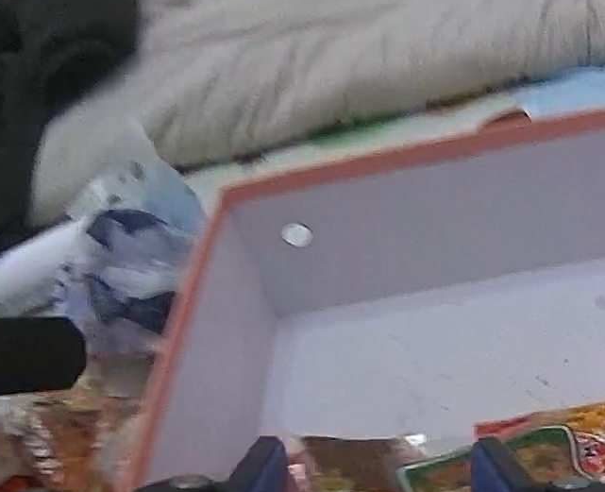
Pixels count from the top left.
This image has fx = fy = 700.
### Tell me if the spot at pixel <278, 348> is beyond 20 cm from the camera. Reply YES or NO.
YES

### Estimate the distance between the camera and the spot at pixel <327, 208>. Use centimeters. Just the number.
44.9

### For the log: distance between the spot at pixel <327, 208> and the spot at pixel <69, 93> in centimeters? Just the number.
44.9

